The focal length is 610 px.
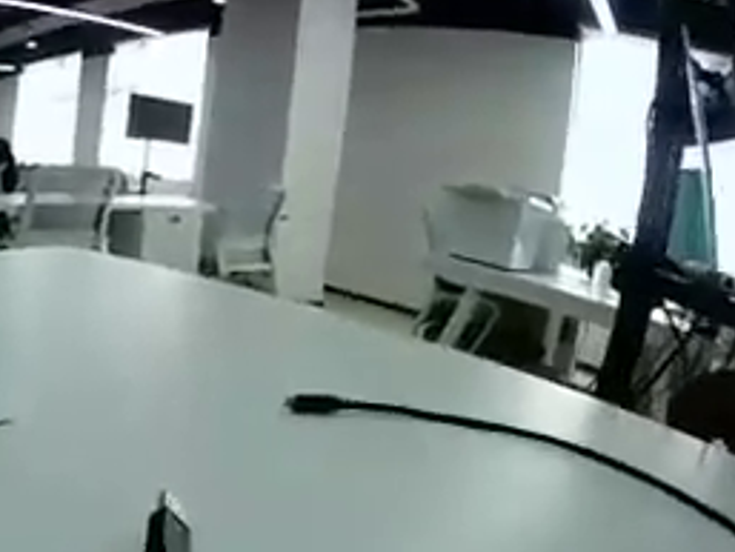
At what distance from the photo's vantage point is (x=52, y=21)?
5295 mm

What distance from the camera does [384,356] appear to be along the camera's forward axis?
54.5 centimetres

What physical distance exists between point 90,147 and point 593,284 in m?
5.099

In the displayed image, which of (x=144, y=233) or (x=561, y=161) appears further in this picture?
(x=561, y=161)

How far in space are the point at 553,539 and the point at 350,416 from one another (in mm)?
157

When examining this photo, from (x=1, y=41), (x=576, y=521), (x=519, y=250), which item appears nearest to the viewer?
(x=576, y=521)

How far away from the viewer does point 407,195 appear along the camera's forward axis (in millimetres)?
5059

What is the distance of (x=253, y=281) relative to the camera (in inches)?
141.83

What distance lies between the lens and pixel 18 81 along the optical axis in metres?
5.743

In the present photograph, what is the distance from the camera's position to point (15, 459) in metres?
0.234

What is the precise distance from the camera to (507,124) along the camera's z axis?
15.357 ft

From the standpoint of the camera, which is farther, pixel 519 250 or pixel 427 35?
pixel 427 35

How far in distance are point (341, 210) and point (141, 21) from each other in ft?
9.040

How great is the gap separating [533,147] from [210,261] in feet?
8.929

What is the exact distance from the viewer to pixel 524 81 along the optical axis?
15.092 feet

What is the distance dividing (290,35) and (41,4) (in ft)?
8.390

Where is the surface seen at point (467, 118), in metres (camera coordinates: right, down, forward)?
(0.862, -1.305, 4.828)

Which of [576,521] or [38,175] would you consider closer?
[576,521]

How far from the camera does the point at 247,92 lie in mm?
4243

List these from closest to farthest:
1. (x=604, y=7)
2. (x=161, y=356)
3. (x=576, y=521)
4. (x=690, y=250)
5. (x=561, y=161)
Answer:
1. (x=576, y=521)
2. (x=161, y=356)
3. (x=690, y=250)
4. (x=604, y=7)
5. (x=561, y=161)

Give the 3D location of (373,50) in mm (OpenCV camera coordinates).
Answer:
(152, -2034, 5183)

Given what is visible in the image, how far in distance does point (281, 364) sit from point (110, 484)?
232 millimetres

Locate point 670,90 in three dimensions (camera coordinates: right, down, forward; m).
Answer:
(0.368, -0.237, 0.631)
